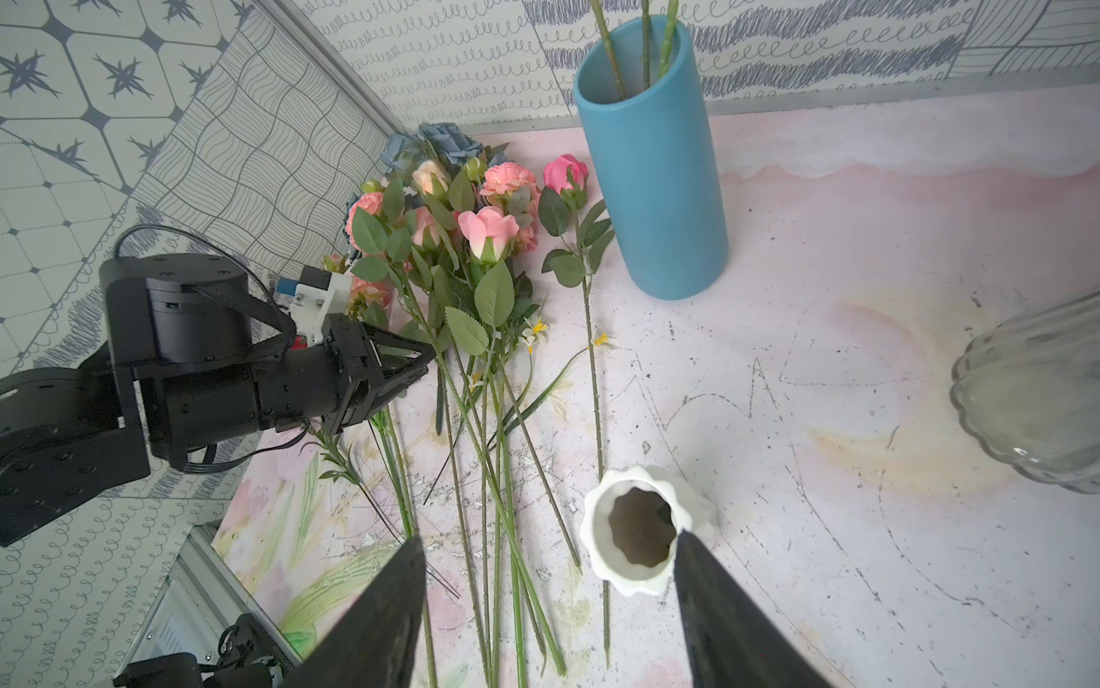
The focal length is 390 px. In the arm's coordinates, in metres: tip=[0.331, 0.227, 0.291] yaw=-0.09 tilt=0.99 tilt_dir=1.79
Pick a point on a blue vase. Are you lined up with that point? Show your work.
Blue vase: pixel (647, 135)
Where the gripper would land if lowered vertically: (641, 549)
Offset right in the image ≈ 0.033 m
Offset up in the image ≈ 0.209 m
Image right, in the arm's axes = (cos(yaw), sin(yaw)) = (cos(-0.09), sin(-0.09)) = (0.996, -0.090)
Image up, in the arm's axes = (-sin(yaw), cos(yaw)) = (0.090, 0.996)
Move = offset right × image right + offset up × image up = 0.033 × (0.996, -0.090) + 0.209 × (0.090, 0.996) = (0.052, 0.205) m
New position = tip + move = (0.331, 0.227) + (0.052, 0.205) = (0.383, 0.432) m
Distance to move = √(0.052² + 0.205²) = 0.211 m
Lined up (within 0.02 m)? 0.211 ≥ 0.02, so no
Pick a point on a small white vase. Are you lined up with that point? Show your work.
Small white vase: pixel (647, 479)
Where the gripper would land if lowered vertically: (641, 549)
Offset right in the image ≈ 0.009 m
Offset up in the image ≈ 0.028 m
Image right, in the arm's axes = (cos(yaw), sin(yaw)) = (cos(-0.09), sin(-0.09)) = (0.996, -0.090)
Image up, in the arm's axes = (-sin(yaw), cos(yaw)) = (0.090, 0.996)
Move = offset right × image right + offset up × image up = 0.009 × (0.996, -0.090) + 0.028 × (0.090, 0.996) = (0.011, 0.027) m
New position = tip + move = (0.331, 0.227) + (0.011, 0.027) = (0.342, 0.254) m
Distance to move = √(0.011² + 0.027²) = 0.029 m
Lined up (within 0.02 m)? 0.029 ≥ 0.02, so no
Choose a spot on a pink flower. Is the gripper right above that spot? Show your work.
Pink flower: pixel (483, 225)
Where the gripper would land if lowered vertically: (641, 549)
Offset right in the image ≈ -0.150 m
Offset up in the image ≈ 0.282 m
Image right, in the arm's axes = (cos(yaw), sin(yaw)) = (cos(-0.09), sin(-0.09)) = (0.996, -0.090)
Image up, in the arm's axes = (-sin(yaw), cos(yaw)) = (0.090, 0.996)
Move = offset right × image right + offset up × image up = -0.150 × (0.996, -0.090) + 0.282 × (0.090, 0.996) = (-0.124, 0.294) m
New position = tip + move = (0.331, 0.227) + (-0.124, 0.294) = (0.207, 0.521) m
Distance to move = √((-0.124)² + 0.294²) = 0.319 m
Lined up (within 0.02 m)? 0.319 ≥ 0.02, so no
